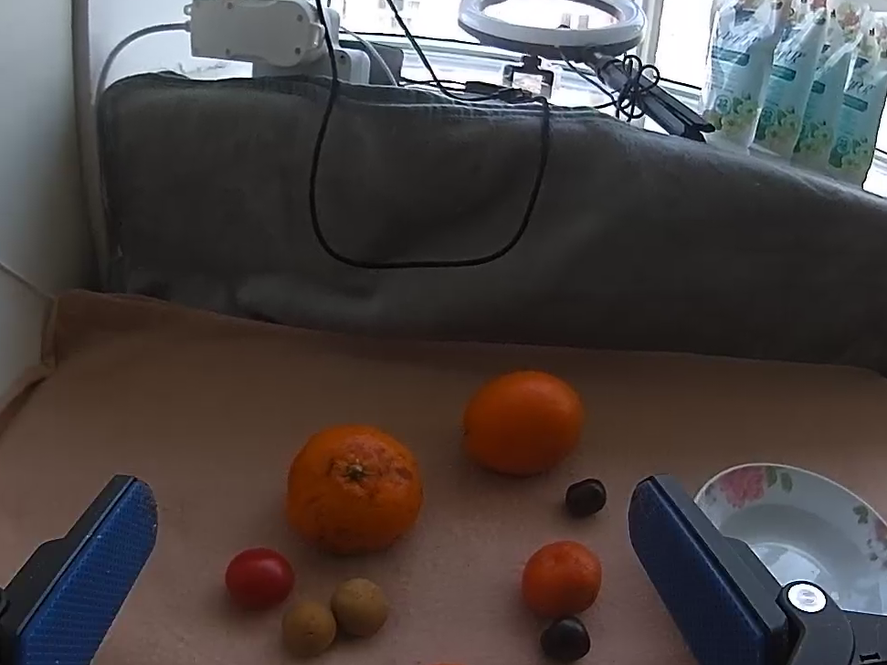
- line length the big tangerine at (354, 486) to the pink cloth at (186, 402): 164 mm
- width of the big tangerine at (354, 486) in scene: 71 mm
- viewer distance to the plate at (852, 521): 268 mm
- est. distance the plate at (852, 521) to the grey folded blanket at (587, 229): 289 mm
